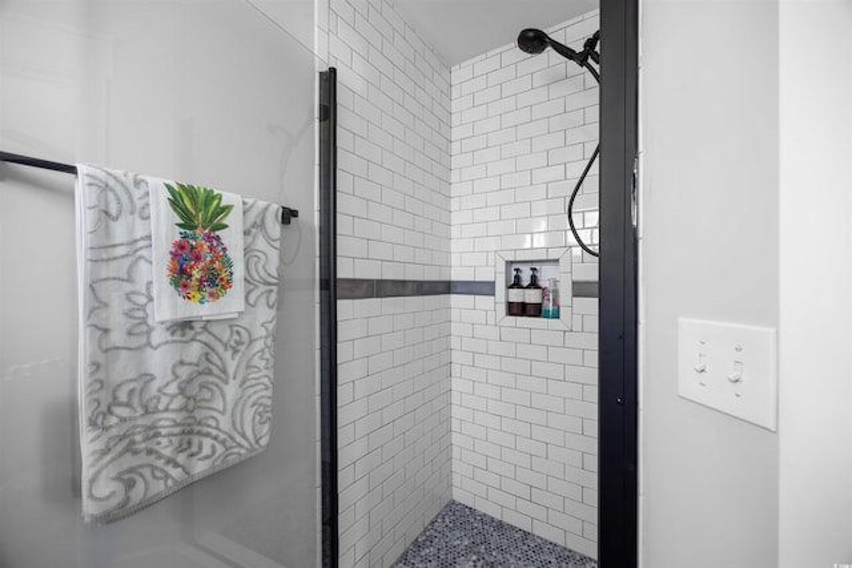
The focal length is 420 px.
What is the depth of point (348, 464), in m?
1.155
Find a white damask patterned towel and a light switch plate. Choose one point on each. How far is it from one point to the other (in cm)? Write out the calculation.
White damask patterned towel: pixel (167, 365), depth ≈ 75.0 cm
Light switch plate: pixel (730, 369), depth ≈ 51.8 cm
Difference in the image plane ≈ 84.2 cm
Depth difference = 75.0 - 51.8 = 23.2 cm
Straight-line distance = sqrt(difference in the image plane^2 + depth difference^2) = sqrt(84.2^2 + 23.2^2) = 87.3 cm
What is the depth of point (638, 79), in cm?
63.8
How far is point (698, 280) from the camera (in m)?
0.564
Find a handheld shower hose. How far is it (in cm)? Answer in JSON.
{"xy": [582, 60], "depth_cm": 120.0}
